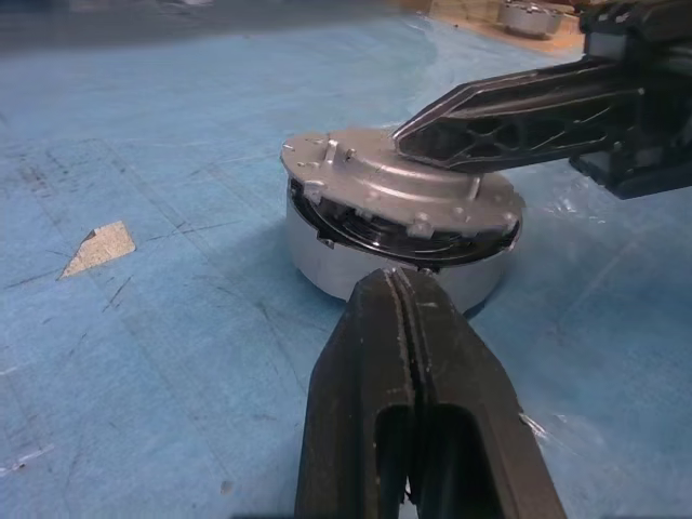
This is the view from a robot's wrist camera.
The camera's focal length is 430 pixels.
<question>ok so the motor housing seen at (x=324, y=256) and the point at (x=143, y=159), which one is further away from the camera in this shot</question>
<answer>The point at (x=143, y=159), it's more distant.</answer>
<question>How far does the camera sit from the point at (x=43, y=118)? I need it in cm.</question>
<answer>26.5 centimeters.</answer>
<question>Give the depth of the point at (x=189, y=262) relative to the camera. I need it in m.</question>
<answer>0.176 meters, roughly.</answer>
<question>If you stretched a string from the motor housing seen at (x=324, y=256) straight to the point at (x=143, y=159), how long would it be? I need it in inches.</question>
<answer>Roughly 6.0 inches.</answer>
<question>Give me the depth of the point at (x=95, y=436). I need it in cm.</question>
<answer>The point at (x=95, y=436) sits about 11.6 centimeters away.</answer>
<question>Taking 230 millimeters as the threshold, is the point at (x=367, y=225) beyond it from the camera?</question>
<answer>No</answer>
